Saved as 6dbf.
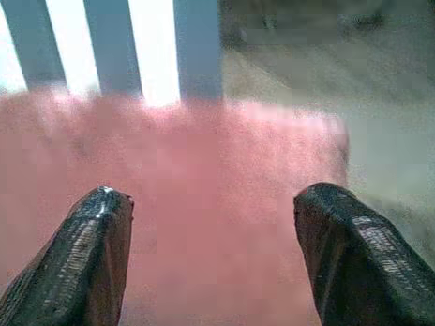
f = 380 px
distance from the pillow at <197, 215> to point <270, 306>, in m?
about 0.083 meters
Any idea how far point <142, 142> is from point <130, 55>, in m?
about 0.129 meters
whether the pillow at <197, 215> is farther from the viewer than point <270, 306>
yes
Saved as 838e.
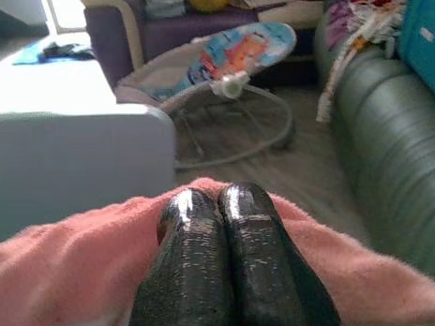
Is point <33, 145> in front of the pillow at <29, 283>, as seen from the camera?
no
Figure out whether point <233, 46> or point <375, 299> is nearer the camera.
point <375, 299>
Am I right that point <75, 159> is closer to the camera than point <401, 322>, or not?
no
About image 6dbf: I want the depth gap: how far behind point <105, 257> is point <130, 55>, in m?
about 0.351 meters
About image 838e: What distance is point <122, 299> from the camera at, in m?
about 0.093 meters
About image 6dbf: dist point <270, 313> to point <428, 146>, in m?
about 0.805 meters
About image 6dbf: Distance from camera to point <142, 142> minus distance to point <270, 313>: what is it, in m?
about 0.101 meters
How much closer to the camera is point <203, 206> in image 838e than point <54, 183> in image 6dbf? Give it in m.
0.228 meters
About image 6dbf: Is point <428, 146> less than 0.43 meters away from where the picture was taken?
no
